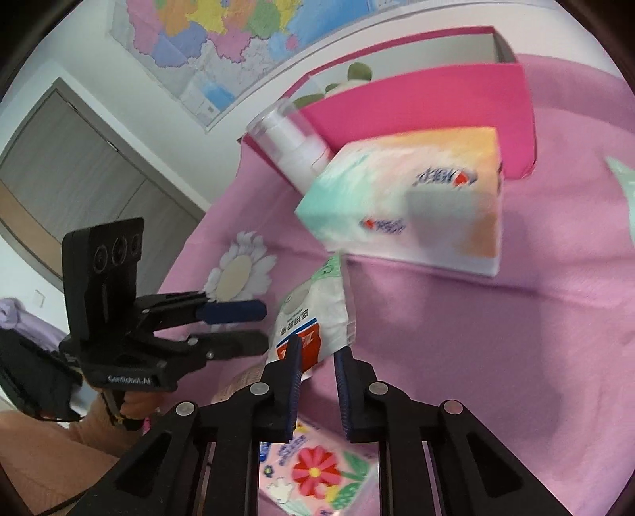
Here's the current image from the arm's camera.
How much further from the lens than the spot at pixel 269,281 is the spot at pixel 216,133?
Answer:
405 mm
Which of the spot at pixel 238,455 and the spot at pixel 209,177 is the camera farther from?
Answer:
The spot at pixel 209,177
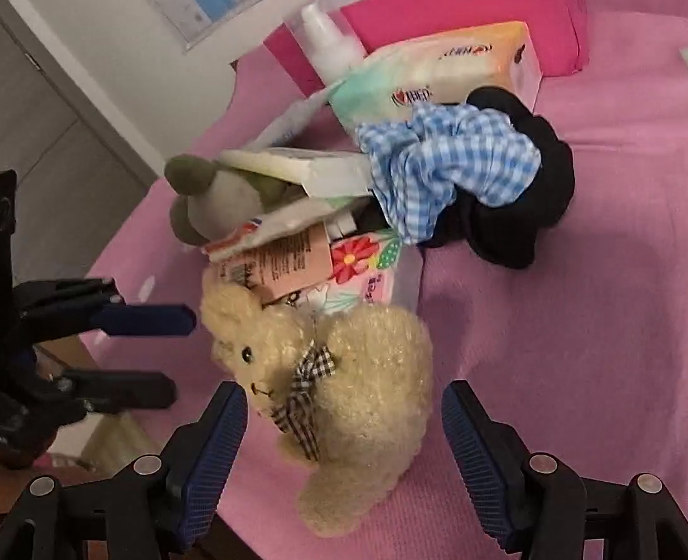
How much further from the lens than the spot at pixel 404,320 is the spot at pixel 155,164?
Answer:
1291 mm
Which of the spot at pixel 183,121 and the spot at pixel 344,279 is the camera farther from?
Answer:
The spot at pixel 183,121
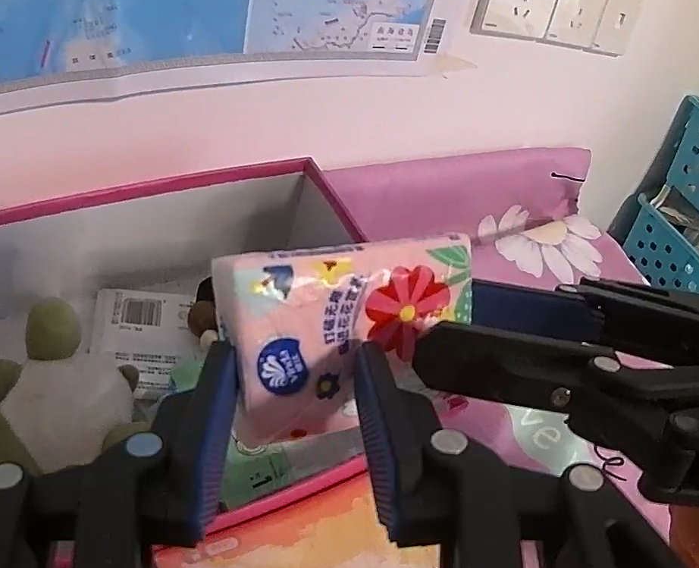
How much further from the lens than the spot at pixel 427,312 is the spot at pixel 132,301?
Answer:
139 mm
Which of the spot at pixel 4,111 and the spot at pixel 669,328 is the camera farther from?
Answer:
The spot at pixel 4,111
